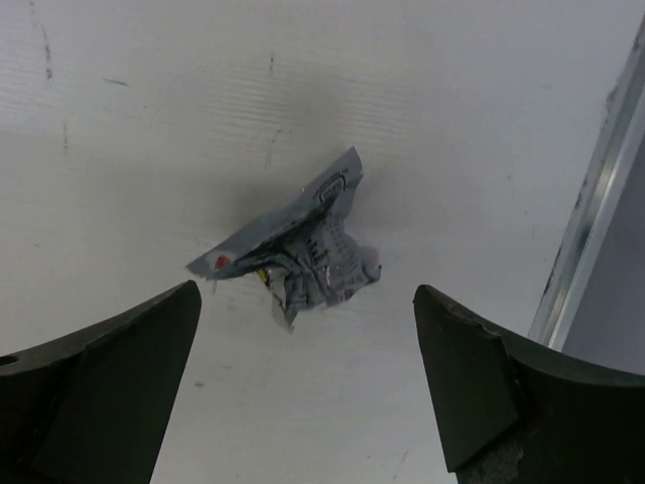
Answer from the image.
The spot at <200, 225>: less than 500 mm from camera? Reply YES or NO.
YES
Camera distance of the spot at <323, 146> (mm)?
approximately 201 mm
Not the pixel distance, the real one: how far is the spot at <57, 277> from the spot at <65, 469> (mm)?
approximately 175 mm
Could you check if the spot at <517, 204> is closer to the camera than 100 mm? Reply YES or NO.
NO
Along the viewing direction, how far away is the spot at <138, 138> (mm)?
approximately 197 mm
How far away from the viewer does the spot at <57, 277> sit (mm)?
approximately 219 mm
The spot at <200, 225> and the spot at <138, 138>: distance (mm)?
approximately 53 mm
